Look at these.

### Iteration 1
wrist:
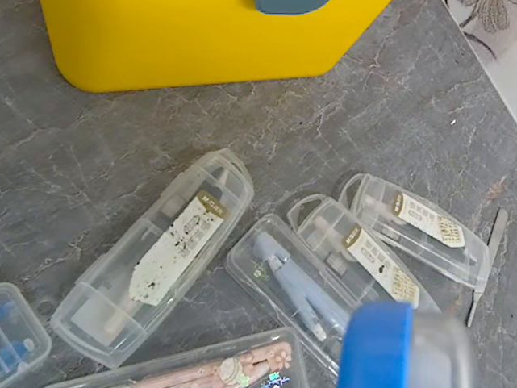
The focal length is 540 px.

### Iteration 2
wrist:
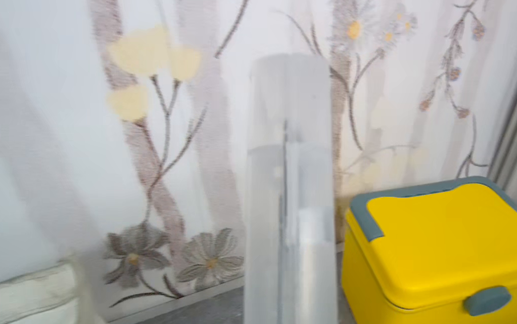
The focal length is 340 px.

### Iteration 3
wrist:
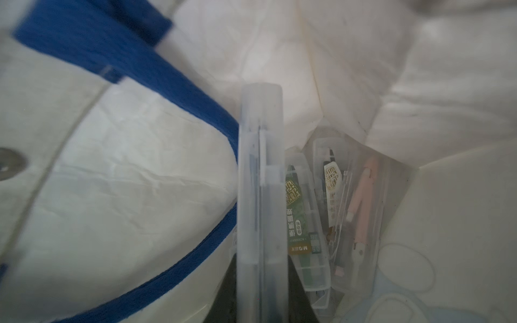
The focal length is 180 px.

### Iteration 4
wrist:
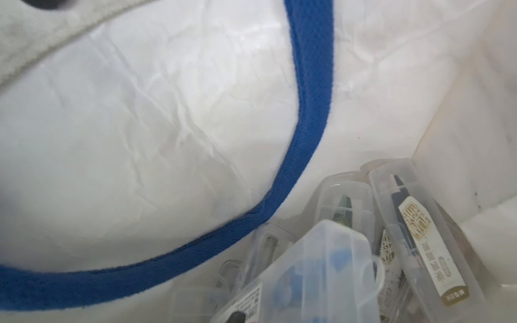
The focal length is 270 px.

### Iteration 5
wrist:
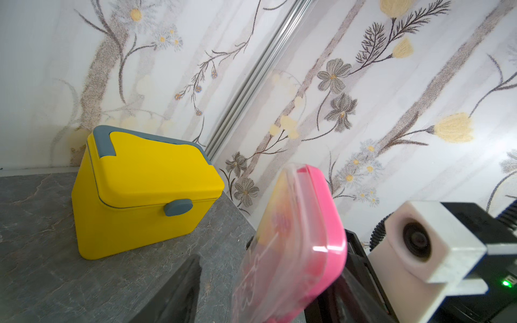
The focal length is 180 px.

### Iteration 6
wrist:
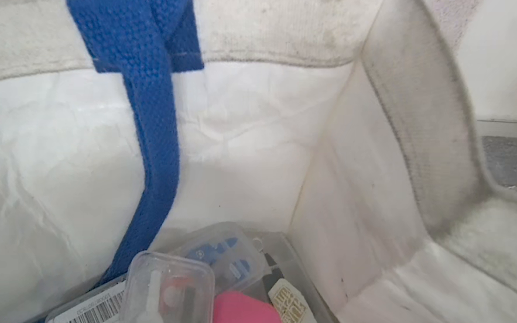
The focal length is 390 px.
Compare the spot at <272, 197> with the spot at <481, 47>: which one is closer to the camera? the spot at <272, 197>
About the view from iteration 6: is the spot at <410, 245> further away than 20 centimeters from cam no
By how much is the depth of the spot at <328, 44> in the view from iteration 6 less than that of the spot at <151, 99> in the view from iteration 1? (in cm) 25.1 centimeters
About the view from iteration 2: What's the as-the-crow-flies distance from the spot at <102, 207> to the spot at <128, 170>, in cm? 5.4 centimeters
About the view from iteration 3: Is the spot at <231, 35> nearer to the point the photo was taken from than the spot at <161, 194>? yes
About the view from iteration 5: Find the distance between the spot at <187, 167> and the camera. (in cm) 34.8 centimeters
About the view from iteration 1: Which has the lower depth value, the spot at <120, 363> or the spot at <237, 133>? the spot at <120, 363>
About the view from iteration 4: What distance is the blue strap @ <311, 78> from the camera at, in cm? 11.6 centimeters
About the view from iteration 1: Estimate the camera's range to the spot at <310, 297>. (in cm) 37.2 centimeters
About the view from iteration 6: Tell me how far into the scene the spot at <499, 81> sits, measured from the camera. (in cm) 40.4 centimeters
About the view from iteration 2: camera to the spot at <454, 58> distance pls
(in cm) 50.9 centimeters
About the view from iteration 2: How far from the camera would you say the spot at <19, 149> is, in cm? 37.0 centimeters
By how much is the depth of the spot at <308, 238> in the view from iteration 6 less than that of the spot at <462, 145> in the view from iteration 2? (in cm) 36.3 centimeters
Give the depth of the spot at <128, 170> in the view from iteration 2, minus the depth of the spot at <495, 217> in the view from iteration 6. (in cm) 31.9 centimeters
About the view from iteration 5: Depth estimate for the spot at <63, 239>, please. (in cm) 27.7 centimeters
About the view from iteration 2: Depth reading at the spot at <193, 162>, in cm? 43.7 centimeters
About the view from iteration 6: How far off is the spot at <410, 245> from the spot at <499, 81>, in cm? 34.7 centimeters
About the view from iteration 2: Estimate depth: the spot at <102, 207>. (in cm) 42.0 centimeters
